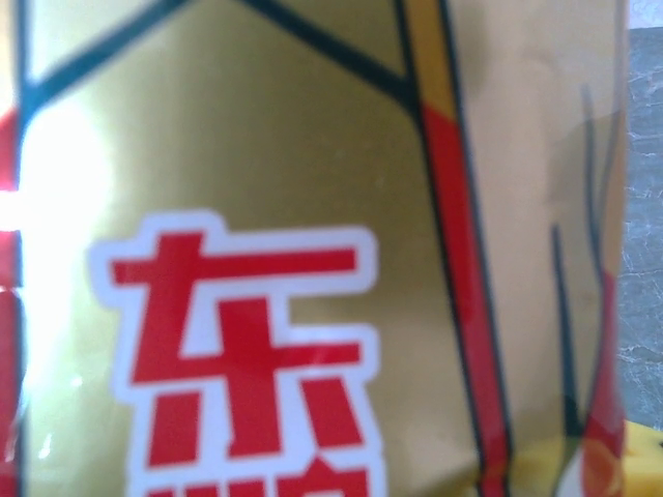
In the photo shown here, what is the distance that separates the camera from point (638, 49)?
0.386m

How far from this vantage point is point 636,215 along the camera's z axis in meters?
0.298

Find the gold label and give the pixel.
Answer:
(259, 155)

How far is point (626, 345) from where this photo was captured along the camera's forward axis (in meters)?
0.256

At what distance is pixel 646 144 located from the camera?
0.327m

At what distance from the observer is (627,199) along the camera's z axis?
1.013 ft

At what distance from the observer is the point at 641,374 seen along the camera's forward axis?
244mm

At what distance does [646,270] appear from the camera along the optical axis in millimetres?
275

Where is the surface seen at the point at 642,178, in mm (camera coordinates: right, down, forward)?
(239, -52, 312)

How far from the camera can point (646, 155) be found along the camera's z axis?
321 millimetres
